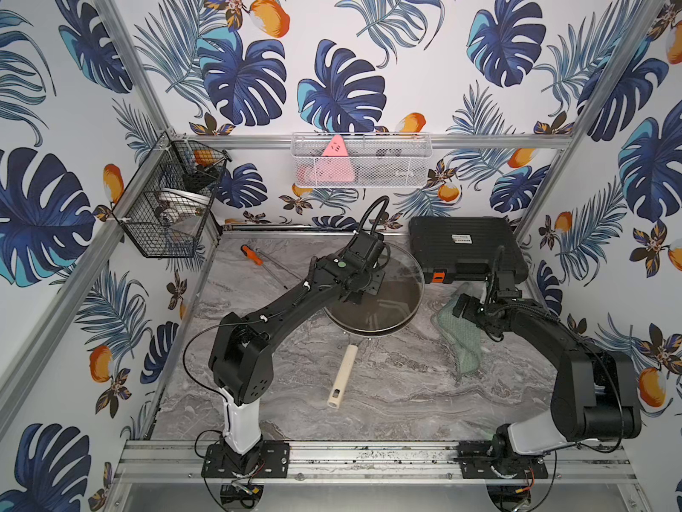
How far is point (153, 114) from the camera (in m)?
0.869
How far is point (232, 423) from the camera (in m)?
0.579
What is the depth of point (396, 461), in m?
0.772
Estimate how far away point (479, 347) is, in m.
0.939
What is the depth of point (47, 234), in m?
0.574
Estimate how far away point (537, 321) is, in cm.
59.3
